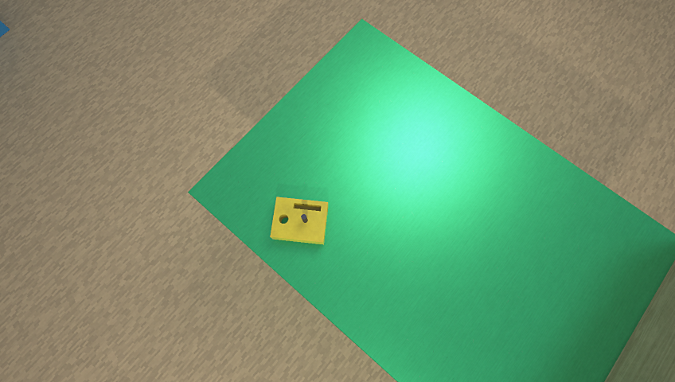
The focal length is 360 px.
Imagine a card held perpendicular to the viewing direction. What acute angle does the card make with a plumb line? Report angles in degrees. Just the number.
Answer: 74
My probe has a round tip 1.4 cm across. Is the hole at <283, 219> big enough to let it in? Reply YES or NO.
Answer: YES
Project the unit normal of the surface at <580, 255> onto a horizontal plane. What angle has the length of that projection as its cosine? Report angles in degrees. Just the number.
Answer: 90
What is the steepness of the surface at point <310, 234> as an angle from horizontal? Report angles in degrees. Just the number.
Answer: 0
